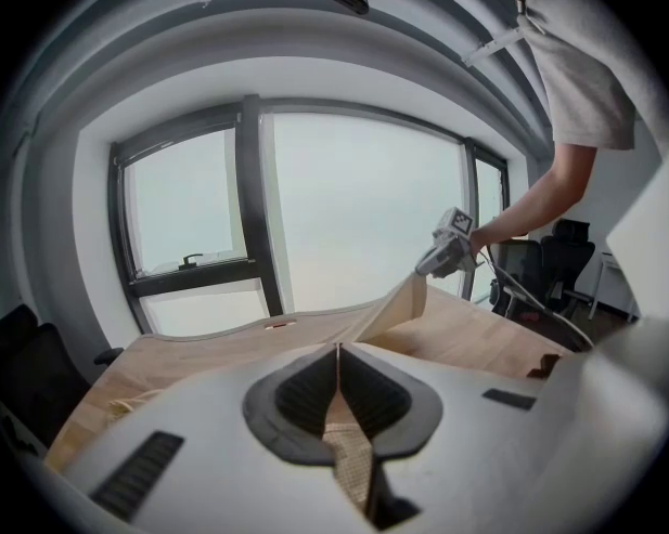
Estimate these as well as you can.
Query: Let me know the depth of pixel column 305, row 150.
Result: 76.2 centimeters.
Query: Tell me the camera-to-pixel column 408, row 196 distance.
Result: 98.2 centimeters.
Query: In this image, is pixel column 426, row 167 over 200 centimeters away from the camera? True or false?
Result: False.
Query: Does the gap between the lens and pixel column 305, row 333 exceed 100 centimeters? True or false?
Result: False.
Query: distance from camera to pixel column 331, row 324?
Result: 52.5 centimeters.
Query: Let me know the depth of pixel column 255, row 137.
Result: 60.1 centimeters.
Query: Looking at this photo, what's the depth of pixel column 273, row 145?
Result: 71.2 centimeters.
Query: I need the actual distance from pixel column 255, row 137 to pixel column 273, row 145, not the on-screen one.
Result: 12.7 centimeters.
